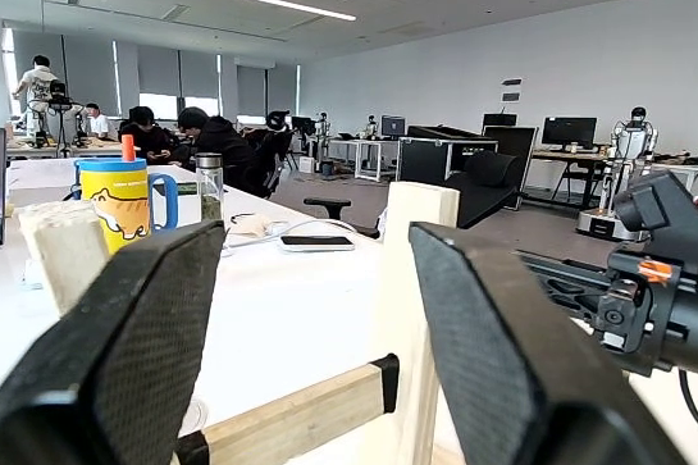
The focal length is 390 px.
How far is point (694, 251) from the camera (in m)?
0.202
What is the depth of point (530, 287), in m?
0.064
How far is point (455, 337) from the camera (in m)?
0.072
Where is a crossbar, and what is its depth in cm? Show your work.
Pixel: (290, 424)
Edge pixels: (283, 399), (304, 452)
Apparent size = √((304 - 283)² + (452 - 399)²) = 57 px
True size ≈ 2.6 cm
Distance = focal length · true size / apparent size = 390 · 2.6 / 57 = 17.8 cm
